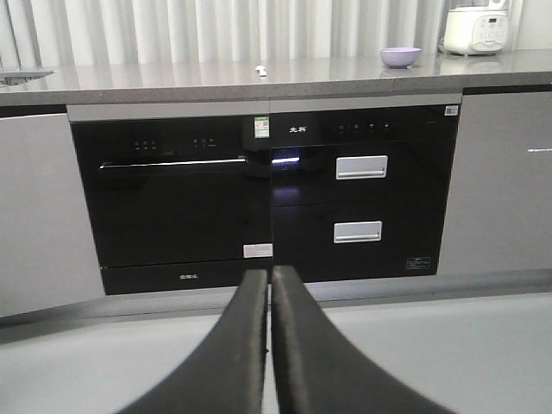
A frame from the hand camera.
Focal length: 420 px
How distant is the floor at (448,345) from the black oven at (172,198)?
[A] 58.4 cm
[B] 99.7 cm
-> B
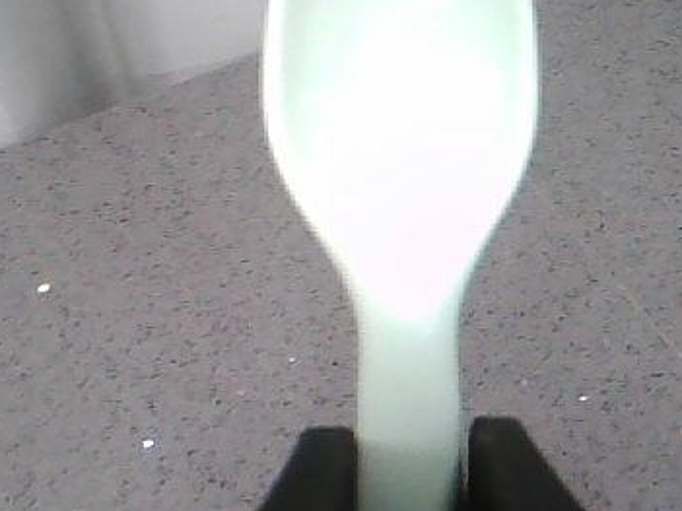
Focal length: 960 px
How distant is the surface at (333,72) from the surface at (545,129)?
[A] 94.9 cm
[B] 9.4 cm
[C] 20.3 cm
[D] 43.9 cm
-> D
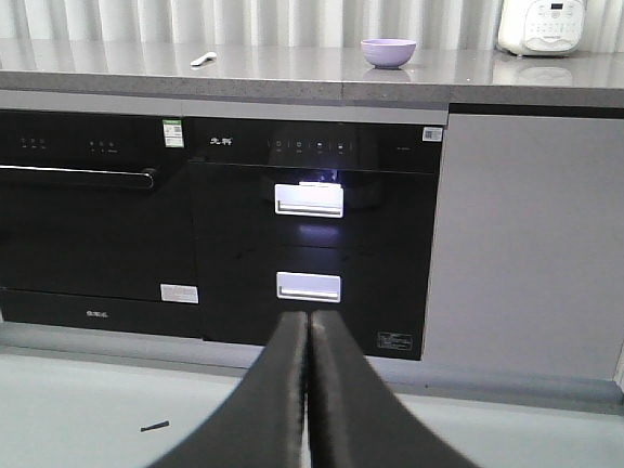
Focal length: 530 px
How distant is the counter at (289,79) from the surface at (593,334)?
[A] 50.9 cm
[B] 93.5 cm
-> B
